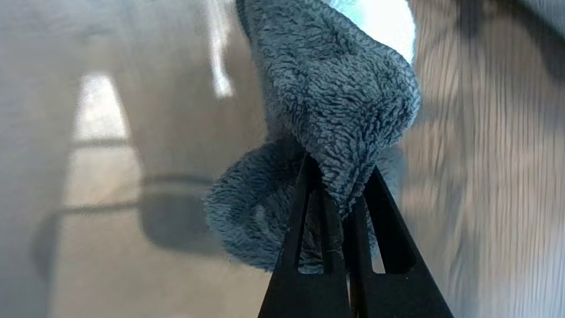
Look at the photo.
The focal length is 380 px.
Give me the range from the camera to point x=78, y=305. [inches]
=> 12.8 inches
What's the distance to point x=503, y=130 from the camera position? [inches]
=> 12.4 inches
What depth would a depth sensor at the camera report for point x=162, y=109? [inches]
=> 11.6 inches
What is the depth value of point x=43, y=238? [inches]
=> 12.0 inches
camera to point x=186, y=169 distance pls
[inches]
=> 12.3 inches
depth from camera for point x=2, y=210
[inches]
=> 11.5 inches
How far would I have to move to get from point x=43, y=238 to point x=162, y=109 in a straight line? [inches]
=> 5.5 inches
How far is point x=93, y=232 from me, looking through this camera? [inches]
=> 12.3 inches
